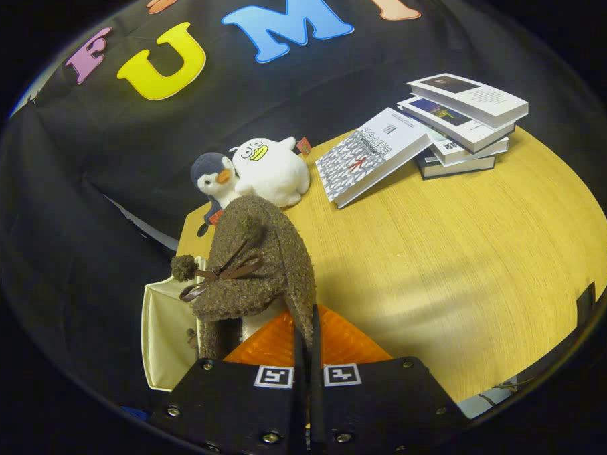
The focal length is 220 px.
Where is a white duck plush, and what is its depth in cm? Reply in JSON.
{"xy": [272, 171], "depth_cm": 46.5}
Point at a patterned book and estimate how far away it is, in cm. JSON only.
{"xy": [391, 138], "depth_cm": 39.1}
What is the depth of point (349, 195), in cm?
43.1
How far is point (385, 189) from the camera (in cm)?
42.6
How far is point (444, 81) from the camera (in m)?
0.349
